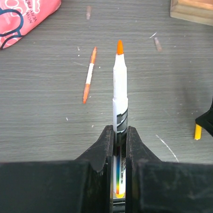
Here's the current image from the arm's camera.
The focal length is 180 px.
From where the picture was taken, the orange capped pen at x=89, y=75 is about 41.6 cm away.
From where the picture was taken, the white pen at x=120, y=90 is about 11.2 cm away.
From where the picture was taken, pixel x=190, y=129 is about 40.5 cm away.
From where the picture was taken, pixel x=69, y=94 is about 41.2 cm away.
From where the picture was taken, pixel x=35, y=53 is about 42.8 cm away.
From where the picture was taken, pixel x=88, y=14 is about 45.3 cm away.
